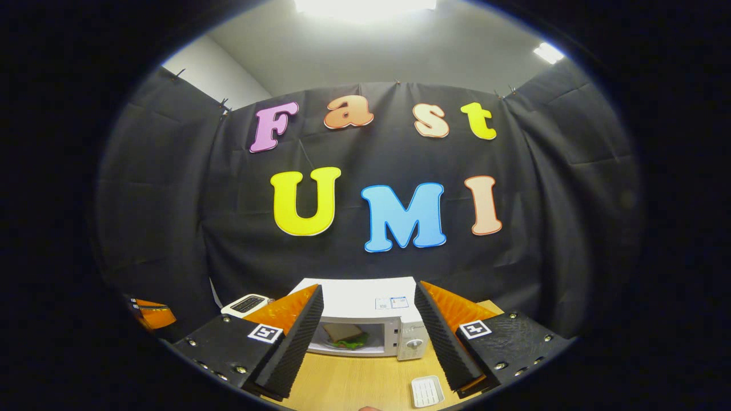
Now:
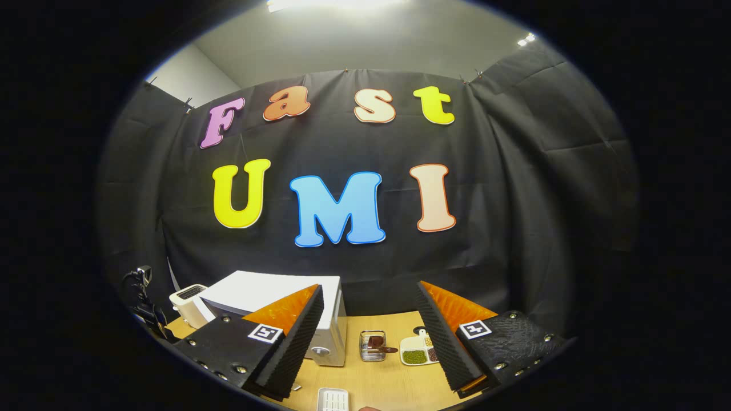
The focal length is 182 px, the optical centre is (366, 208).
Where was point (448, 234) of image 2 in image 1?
[495, 236]
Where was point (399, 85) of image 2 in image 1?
[448, 101]
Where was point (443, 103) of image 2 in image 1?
[486, 119]
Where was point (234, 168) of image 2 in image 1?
[298, 174]
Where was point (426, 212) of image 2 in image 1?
[479, 218]
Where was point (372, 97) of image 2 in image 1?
[427, 112]
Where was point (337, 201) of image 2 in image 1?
[406, 209]
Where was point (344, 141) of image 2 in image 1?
[409, 153]
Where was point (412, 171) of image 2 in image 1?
[466, 182]
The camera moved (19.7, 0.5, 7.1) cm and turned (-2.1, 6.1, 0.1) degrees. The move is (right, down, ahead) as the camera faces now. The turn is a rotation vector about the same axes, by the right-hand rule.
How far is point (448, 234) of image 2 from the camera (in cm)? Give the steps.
Match in image 1: (495, 236)
Lens distortion: too large to triangulate
Depth ~ 70.4 cm
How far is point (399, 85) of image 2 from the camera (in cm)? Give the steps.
Match in image 1: (448, 101)
Lens distortion: too large to triangulate
Depth ~ 72.8 cm
